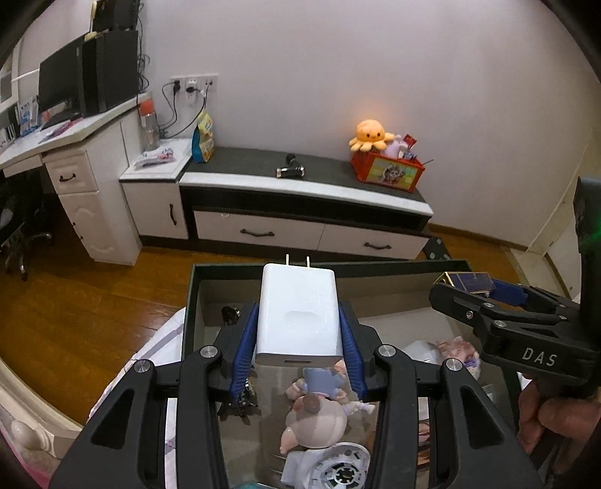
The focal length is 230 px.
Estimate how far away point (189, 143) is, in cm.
98.4
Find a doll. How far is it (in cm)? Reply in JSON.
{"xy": [317, 409], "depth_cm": 11.5}
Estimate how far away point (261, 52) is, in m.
0.756
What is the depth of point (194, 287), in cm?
15.0
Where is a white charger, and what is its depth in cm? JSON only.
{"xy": [298, 312], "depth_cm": 10.4}
